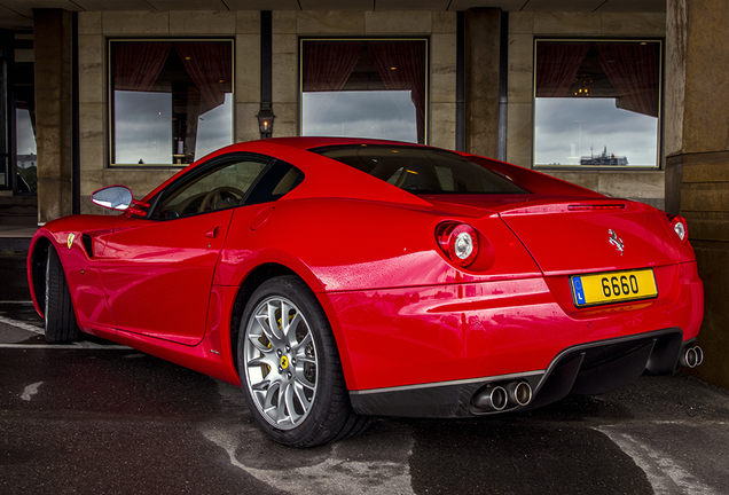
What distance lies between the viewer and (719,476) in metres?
2.36

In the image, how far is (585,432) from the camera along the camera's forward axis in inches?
110

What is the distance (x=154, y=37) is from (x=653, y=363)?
13.5 metres

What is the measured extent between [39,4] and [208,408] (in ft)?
42.5

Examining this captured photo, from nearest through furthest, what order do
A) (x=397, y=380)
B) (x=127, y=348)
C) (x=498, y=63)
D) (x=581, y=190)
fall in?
(x=397, y=380), (x=581, y=190), (x=127, y=348), (x=498, y=63)

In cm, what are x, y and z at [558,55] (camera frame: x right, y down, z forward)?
(404, -399, 1370)

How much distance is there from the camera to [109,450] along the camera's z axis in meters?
2.54

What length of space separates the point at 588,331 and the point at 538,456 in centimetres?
58

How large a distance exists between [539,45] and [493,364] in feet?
41.9

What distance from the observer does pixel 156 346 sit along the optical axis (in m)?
3.28

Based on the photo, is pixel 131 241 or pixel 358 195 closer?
pixel 358 195

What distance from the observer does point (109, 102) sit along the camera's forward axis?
14039 millimetres

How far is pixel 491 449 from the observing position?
8.48 ft

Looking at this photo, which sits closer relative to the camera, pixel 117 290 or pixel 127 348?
pixel 117 290

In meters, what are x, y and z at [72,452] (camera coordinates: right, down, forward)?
(-1.12, 0.78, 2.52)

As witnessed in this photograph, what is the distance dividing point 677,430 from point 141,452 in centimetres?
224

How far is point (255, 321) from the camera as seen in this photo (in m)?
2.69

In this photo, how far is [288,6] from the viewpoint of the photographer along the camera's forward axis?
1325 centimetres

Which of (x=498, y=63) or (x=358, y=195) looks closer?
(x=358, y=195)

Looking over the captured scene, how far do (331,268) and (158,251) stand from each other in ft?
4.17

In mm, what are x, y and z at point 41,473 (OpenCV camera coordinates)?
(-1137, 797, 2320)

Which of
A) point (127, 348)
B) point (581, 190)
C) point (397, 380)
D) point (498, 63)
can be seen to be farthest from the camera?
point (498, 63)

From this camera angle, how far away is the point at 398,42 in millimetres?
13742
